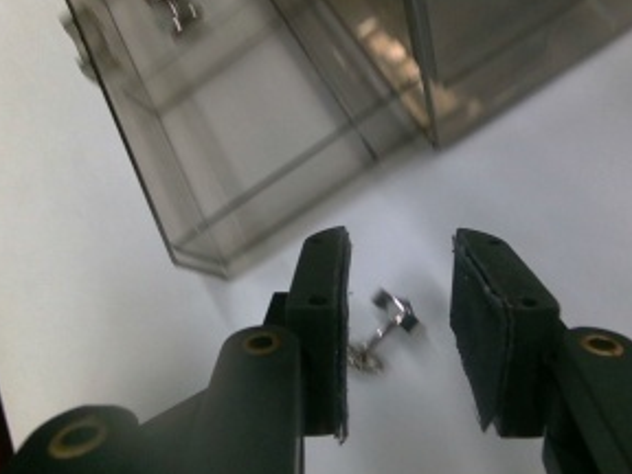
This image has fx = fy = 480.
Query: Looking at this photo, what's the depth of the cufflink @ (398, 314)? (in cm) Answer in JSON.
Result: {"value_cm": 12.8}
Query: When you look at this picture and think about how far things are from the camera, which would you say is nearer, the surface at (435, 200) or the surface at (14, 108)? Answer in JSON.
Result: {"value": "surface at (435, 200)"}
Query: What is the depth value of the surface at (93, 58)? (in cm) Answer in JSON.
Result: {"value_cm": 17.8}
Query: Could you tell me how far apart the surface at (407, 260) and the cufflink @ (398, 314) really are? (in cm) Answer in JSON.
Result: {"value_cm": 2.5}
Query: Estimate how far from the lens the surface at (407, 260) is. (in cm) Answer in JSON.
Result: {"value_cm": 14.8}
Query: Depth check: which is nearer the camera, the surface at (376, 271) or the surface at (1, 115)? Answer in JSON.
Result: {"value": "surface at (376, 271)"}
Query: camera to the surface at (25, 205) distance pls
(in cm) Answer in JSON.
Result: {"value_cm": 21.1}
